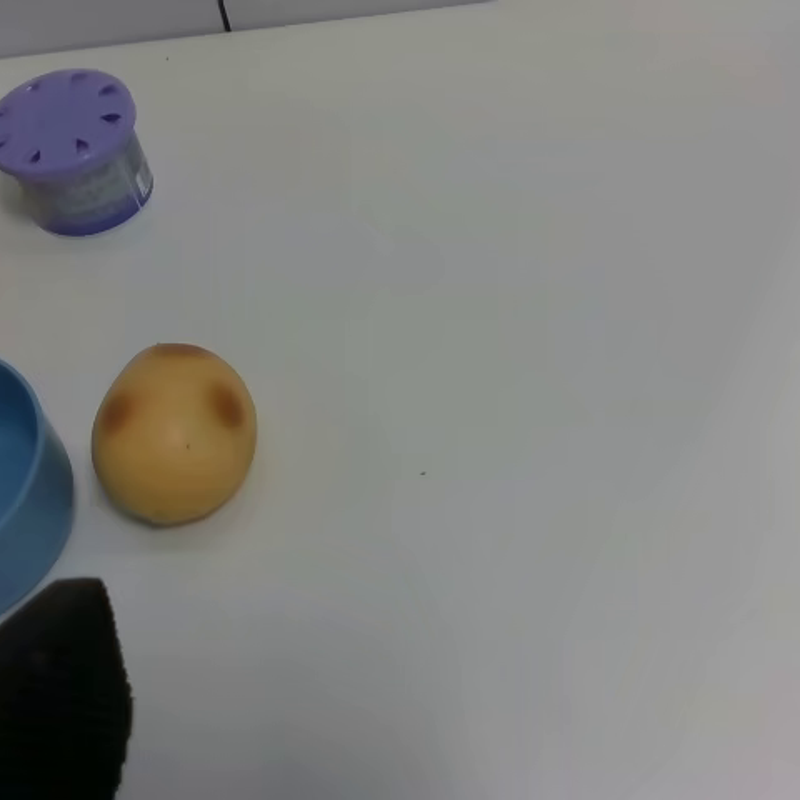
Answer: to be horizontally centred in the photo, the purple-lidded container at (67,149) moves right.
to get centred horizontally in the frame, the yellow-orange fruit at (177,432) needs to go right.
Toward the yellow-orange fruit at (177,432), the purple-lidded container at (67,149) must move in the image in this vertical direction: down.
